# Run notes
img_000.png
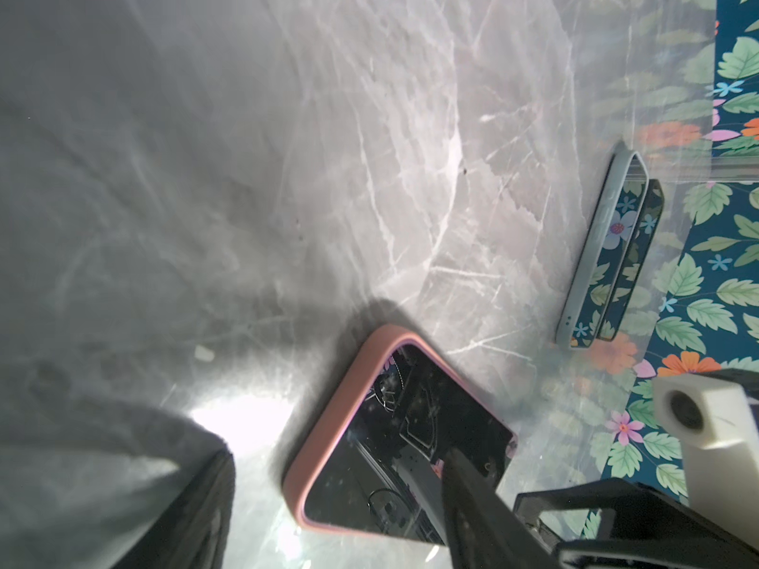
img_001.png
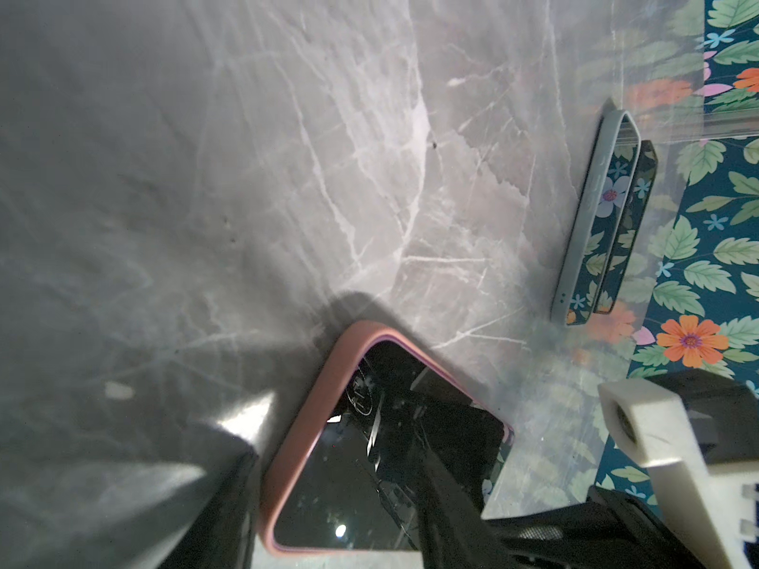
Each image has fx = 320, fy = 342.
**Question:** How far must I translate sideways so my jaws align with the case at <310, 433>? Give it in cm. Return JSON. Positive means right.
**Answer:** {"right_cm": -0.8}

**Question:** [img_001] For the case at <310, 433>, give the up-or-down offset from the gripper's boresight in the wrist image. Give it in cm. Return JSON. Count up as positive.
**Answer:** {"up_cm": 0.7}

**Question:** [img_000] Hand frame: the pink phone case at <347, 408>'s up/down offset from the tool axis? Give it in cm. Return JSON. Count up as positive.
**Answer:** {"up_cm": 0.4}

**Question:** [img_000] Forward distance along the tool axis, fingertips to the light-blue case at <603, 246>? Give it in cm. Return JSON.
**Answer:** {"result_cm": 16.8}

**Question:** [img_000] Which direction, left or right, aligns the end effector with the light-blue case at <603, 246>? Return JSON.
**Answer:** {"result": "right"}

